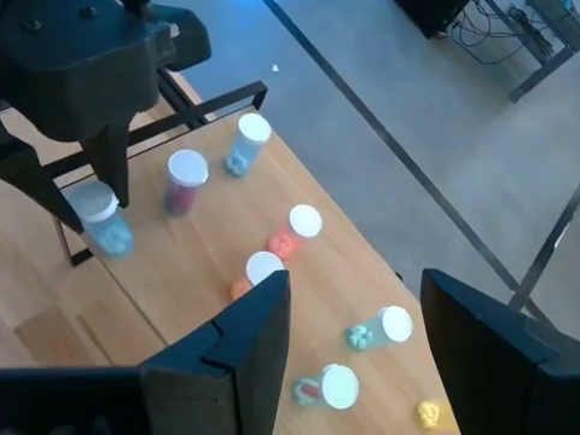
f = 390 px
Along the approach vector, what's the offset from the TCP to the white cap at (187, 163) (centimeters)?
17.2
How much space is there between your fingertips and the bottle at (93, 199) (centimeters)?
19.9
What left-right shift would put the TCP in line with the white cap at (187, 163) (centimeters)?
left 10.7
